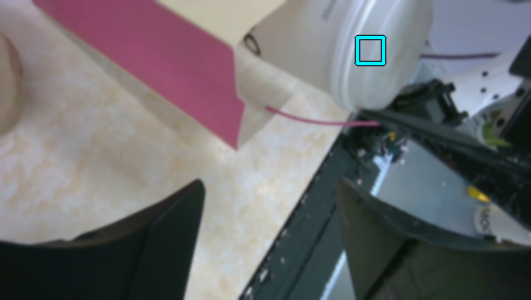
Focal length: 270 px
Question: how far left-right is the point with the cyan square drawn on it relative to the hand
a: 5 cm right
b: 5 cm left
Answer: a

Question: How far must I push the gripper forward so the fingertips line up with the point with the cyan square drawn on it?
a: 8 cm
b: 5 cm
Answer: b

